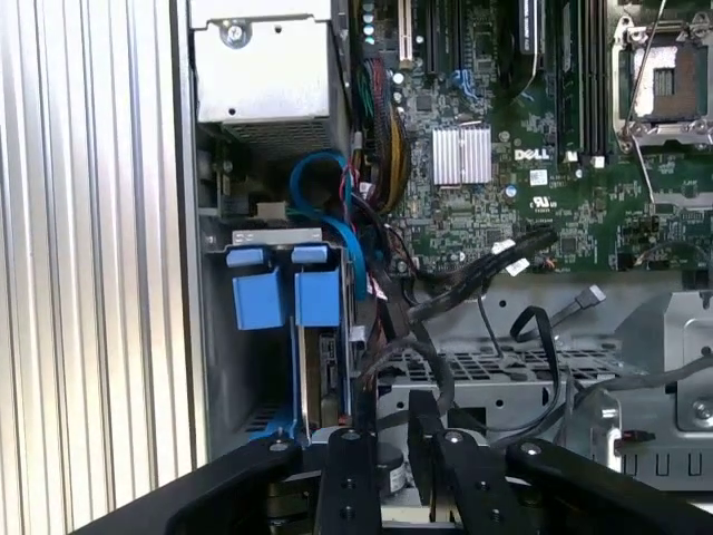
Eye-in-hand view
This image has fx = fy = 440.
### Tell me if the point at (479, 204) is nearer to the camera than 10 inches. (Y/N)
N

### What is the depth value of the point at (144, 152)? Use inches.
Maybe 14.6 inches.

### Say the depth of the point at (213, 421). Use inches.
Roughly 8.9 inches from the viewpoint.

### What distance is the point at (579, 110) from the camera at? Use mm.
I'd estimate 307 millimeters.

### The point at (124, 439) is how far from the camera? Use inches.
The depth is 15.1 inches.

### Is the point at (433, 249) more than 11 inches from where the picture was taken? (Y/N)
Y

